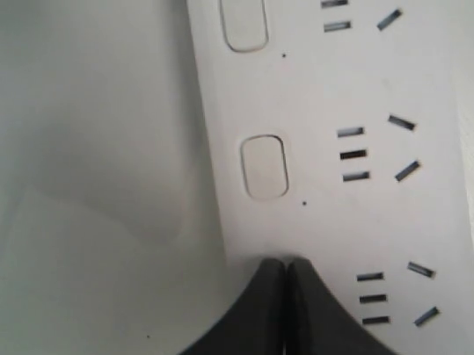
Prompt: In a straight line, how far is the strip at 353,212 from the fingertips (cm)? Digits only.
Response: 3.4

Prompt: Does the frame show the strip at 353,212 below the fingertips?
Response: no

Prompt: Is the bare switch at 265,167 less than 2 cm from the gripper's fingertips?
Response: no

